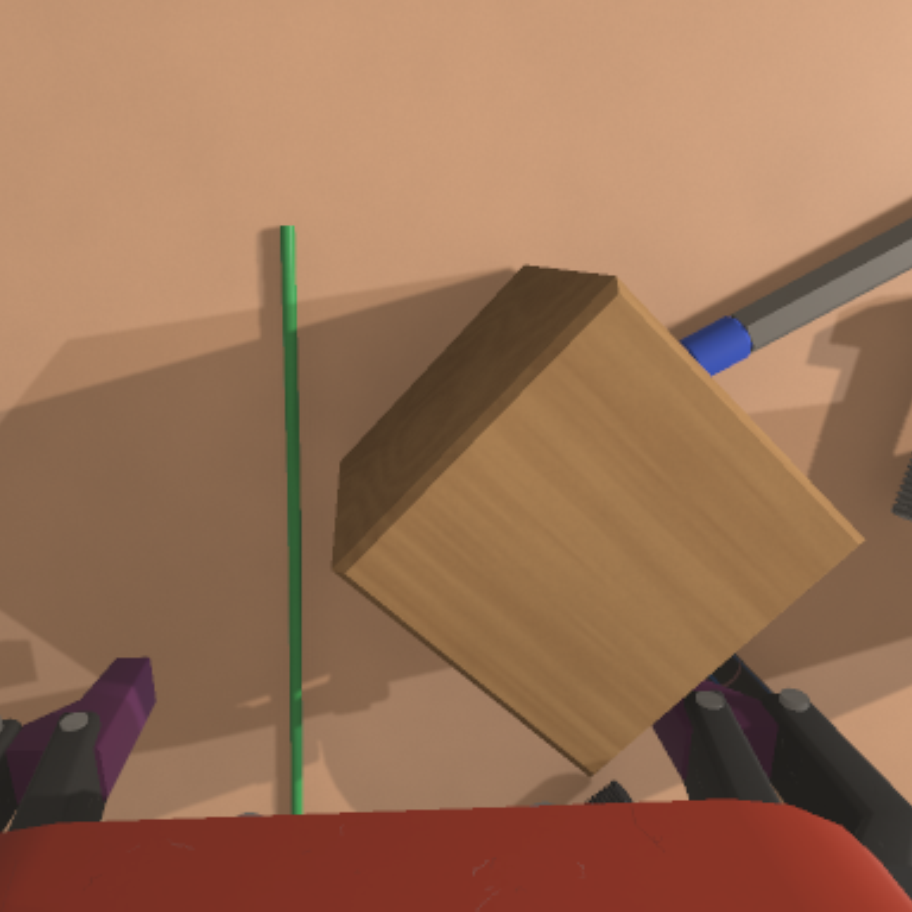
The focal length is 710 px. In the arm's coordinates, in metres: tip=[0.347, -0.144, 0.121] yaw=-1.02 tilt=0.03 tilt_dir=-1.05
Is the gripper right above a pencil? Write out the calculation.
Pencil: pixel (849, 276)
Spot straight below the gripper: (388, 620)
Gap right in the image ≈ 0.094 m
Gap up in the image ≈ 0.078 m
Image right, in the arm's axes = (cos(yaw), sin(yaw)) = (cos(-1.02), sin(-1.02)) = (0.523, -0.852)
Image up, in the arm's axes = (-sin(yaw), cos(yaw)) = (0.852, 0.523)
Move = gap right · image right + gap up · image up = 0.094 · (0.523, -0.852) + 0.078 · (0.852, 0.523) = (0.116, -0.039) m
Target = tip + move = (0.347, -0.144) + (0.116, -0.039) = (0.463, -0.183) m
Length of the move = √(0.116² + (-0.039)²) = 0.122 m
Lined up (within 0.02 m)? 0.122 ≥ 0.02, so no
